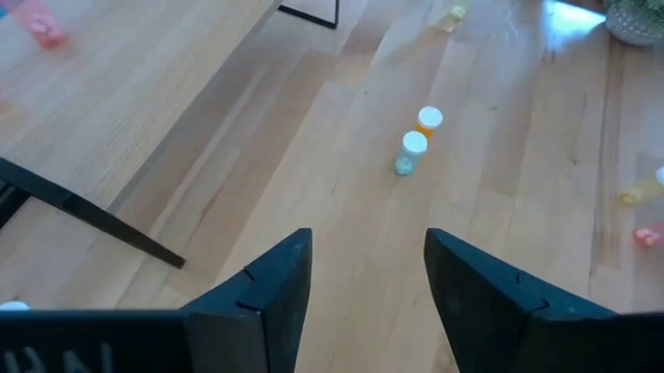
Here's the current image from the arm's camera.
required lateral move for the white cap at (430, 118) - right
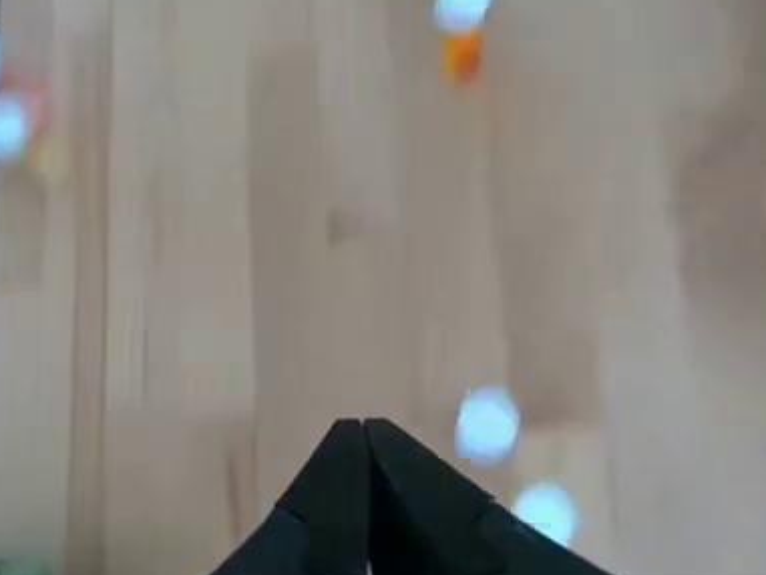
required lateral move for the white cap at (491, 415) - right
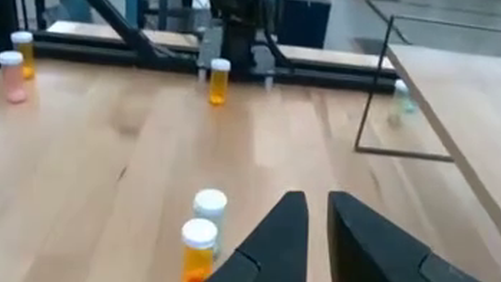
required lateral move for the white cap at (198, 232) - left
